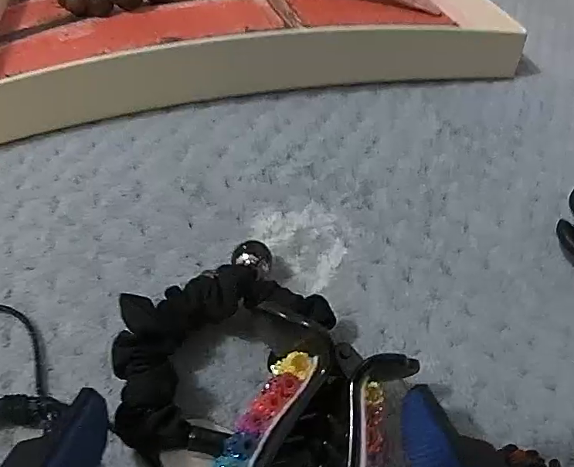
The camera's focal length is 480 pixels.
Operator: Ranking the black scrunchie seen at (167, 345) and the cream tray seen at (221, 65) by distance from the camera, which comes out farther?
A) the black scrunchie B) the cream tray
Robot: B) the cream tray
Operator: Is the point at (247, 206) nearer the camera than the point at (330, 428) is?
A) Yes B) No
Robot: B) No
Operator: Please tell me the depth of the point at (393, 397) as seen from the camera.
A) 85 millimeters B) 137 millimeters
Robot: B) 137 millimeters
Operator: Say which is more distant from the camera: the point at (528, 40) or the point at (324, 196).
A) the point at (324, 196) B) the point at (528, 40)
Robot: B) the point at (528, 40)
